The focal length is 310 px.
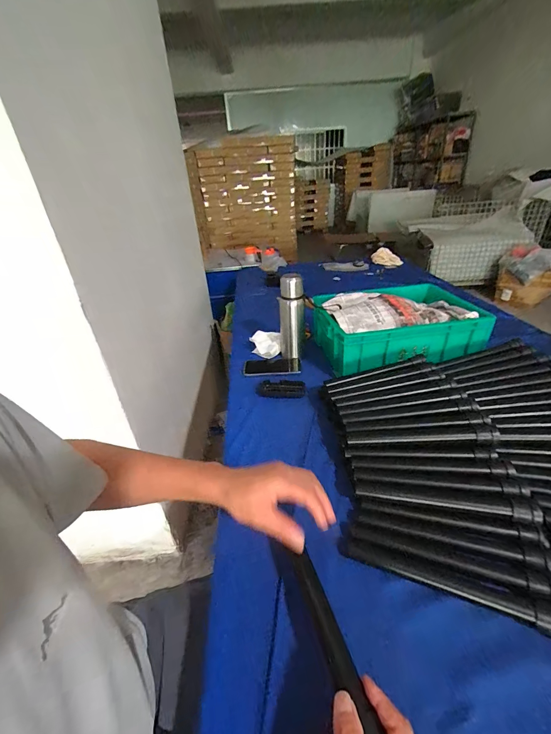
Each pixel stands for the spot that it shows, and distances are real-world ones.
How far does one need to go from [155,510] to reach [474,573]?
938 millimetres

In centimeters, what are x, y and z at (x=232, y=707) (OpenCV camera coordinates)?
(-4.6, 37.0, 34.0)

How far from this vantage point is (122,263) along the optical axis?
23.51 inches

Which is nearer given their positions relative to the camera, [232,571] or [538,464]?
[232,571]

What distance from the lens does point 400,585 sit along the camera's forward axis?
0.408 meters

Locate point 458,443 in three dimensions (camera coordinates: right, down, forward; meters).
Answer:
(0.318, 0.133, 0.544)

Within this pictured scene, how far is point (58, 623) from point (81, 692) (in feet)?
0.221

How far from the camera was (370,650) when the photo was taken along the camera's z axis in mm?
358

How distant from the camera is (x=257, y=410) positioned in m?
0.730

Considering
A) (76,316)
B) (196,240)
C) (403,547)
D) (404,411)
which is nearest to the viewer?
(403,547)

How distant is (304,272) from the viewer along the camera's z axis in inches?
62.23

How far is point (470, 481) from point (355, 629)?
0.271 meters

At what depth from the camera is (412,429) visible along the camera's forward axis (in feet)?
1.835

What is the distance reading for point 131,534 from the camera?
105.0 centimetres

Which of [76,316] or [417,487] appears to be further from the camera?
[76,316]

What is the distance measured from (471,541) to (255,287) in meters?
1.306

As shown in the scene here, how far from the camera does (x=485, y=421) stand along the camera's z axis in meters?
0.542

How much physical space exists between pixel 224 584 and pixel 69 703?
21.7 centimetres

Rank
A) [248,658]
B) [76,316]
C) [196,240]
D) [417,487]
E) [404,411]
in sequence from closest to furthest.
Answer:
[248,658] → [417,487] → [404,411] → [76,316] → [196,240]

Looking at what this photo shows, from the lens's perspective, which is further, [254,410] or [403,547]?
[254,410]

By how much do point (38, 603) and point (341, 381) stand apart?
59.7cm

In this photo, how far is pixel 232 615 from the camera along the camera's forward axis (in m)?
0.411

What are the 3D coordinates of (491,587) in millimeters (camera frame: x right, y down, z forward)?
(268, 274, 390)
